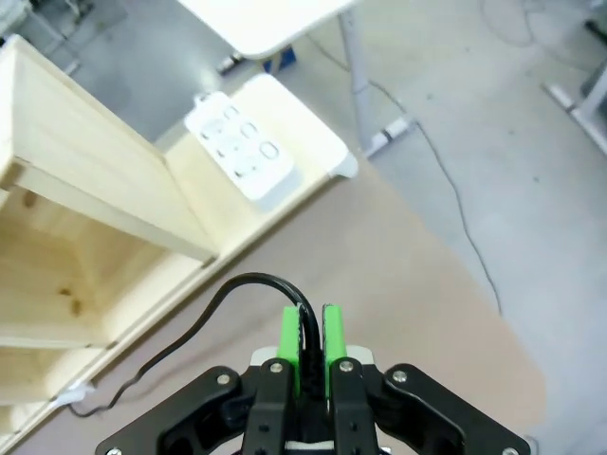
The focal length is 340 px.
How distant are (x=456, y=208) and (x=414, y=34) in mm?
999

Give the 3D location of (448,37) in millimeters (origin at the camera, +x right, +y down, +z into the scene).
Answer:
(768, -1054, 1508)

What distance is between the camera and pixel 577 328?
3.438ft

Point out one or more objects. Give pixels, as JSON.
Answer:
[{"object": "cable", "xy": [219, 296]}]

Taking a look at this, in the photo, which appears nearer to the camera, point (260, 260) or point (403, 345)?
point (403, 345)

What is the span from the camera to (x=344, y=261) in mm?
430

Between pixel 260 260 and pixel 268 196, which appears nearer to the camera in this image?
pixel 268 196

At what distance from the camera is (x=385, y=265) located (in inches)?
16.44

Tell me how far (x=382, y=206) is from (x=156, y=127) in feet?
5.83

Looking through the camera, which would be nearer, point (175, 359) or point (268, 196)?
point (268, 196)

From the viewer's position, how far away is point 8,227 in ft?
1.07

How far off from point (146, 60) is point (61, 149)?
2.36 metres

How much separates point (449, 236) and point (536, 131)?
2.302 ft

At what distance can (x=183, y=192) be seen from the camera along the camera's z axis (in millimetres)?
456

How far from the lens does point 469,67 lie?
1436mm

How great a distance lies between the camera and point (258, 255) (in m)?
0.46

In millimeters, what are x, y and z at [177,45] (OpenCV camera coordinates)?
(-862, -1289, 1987)

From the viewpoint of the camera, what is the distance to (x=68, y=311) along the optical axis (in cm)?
35.9
